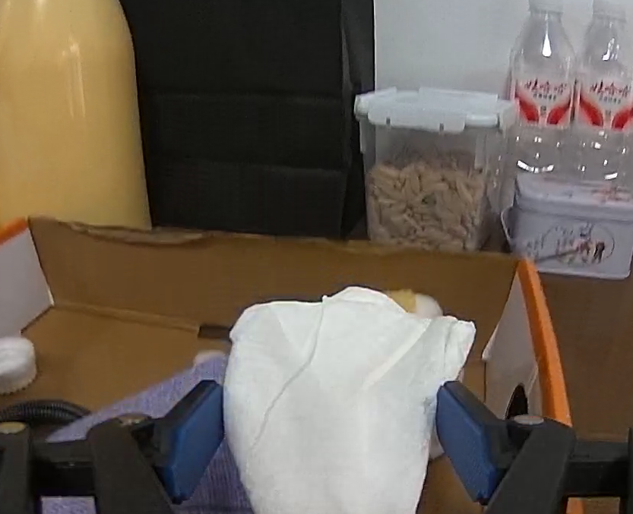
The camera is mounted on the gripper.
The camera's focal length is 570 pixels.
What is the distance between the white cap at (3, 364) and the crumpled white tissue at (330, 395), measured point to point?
Approximately 24.2cm.
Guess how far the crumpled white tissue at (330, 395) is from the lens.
The depth is 13.6cm.
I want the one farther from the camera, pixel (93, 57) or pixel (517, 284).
Pixel (93, 57) is further.
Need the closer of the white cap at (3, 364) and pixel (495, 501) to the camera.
That would be pixel (495, 501).
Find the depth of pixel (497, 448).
Roughly 9.4cm.
